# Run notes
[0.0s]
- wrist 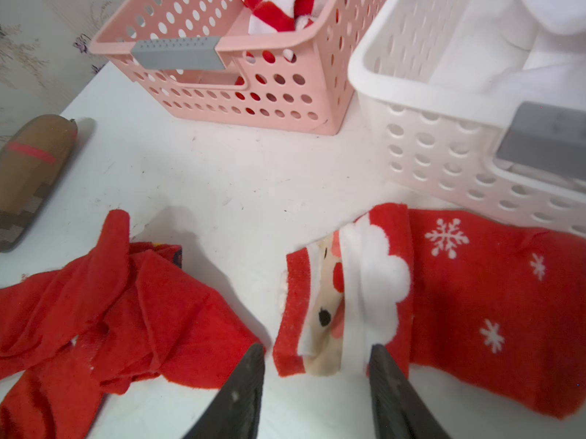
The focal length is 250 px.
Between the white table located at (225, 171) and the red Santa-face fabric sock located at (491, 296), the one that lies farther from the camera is the white table.
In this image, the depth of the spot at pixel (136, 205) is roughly 10 in.
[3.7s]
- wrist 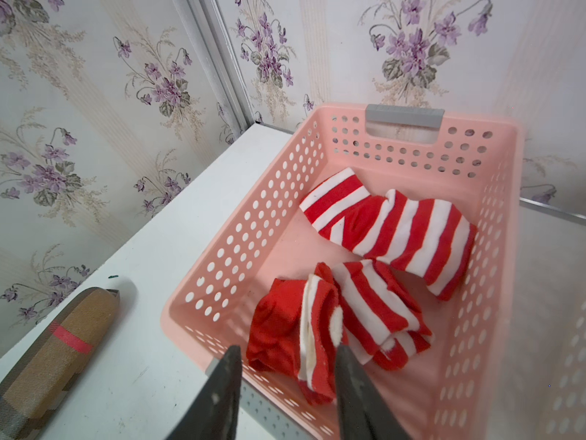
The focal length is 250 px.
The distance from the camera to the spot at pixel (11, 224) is 13 in.
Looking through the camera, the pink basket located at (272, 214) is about 11 in away.
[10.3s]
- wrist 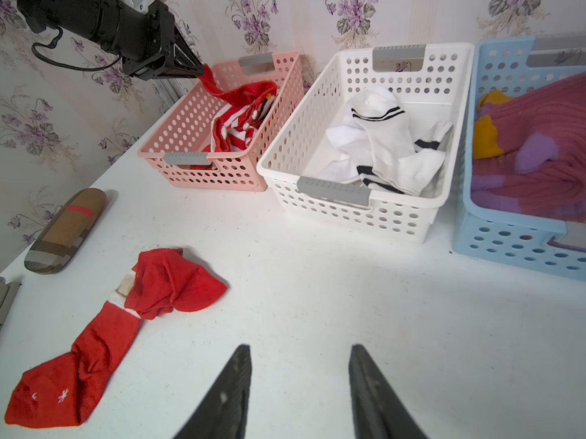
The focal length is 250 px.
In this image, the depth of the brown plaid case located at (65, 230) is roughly 16 in.
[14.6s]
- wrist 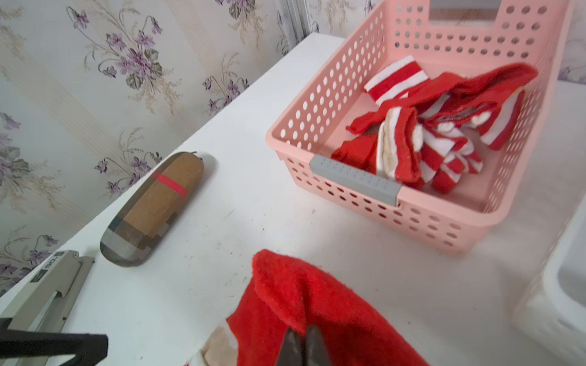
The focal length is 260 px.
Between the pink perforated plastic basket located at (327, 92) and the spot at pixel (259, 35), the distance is 12 in.
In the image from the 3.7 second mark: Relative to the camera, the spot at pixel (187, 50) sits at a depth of 16 in.
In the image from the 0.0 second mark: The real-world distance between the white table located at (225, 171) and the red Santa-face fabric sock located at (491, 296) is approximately 8 in.
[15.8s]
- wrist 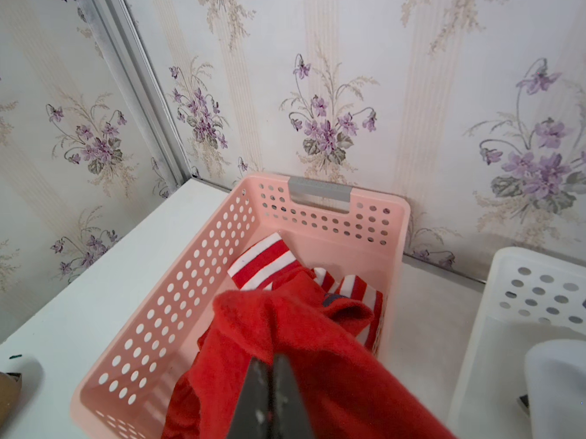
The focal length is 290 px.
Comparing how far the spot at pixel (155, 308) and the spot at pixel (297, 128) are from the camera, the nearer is the spot at pixel (155, 308).
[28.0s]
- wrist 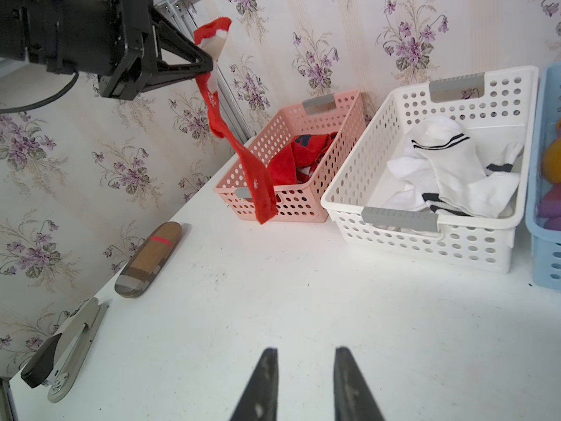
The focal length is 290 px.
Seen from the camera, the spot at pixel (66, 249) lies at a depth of 25 in.
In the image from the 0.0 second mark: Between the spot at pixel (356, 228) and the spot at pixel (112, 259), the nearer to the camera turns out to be the spot at pixel (356, 228).
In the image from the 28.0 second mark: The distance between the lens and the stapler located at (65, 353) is 19 in.
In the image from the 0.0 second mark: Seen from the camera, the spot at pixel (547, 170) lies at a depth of 3 in.
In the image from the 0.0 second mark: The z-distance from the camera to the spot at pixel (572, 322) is 4 in.
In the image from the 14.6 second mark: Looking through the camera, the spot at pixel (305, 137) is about 13 in away.
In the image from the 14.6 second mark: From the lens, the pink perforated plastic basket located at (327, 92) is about 13 in away.
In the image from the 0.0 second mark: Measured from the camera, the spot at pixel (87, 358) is 7 in away.
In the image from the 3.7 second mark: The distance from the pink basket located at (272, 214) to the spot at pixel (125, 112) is 12 in.
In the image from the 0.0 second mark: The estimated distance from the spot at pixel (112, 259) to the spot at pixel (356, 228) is 6 in.
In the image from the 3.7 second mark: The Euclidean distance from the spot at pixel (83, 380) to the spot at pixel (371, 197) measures 15 in.
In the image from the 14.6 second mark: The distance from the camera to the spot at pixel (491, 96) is 9 in.
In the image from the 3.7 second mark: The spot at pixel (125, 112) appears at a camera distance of 15 in.
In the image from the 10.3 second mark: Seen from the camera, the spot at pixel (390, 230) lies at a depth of 11 in.
